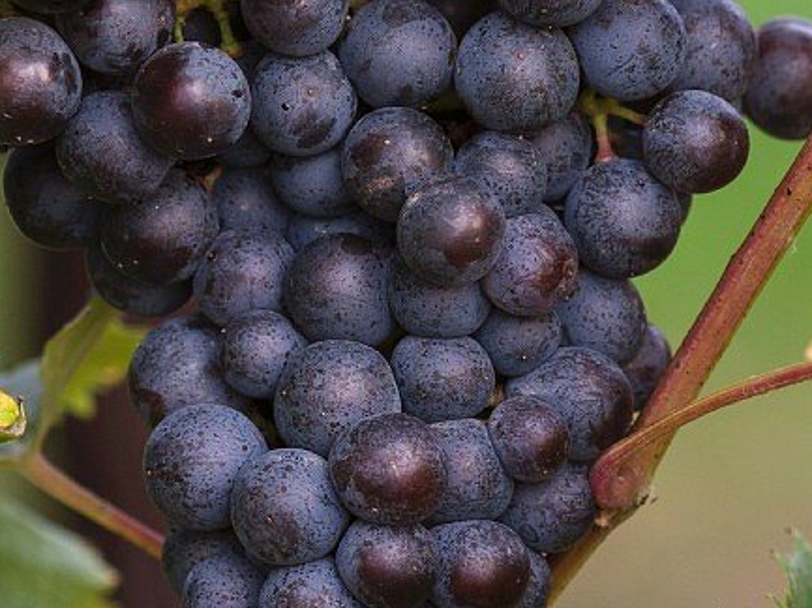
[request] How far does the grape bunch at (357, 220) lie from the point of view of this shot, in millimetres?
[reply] 418mm.
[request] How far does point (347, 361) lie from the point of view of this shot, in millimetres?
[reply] 406mm.
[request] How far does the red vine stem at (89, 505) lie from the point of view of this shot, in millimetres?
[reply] 486mm.
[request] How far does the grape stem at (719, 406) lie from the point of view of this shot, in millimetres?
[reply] 416mm.
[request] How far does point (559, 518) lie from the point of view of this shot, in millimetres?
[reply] 415mm.
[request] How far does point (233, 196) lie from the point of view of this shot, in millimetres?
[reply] 422mm.
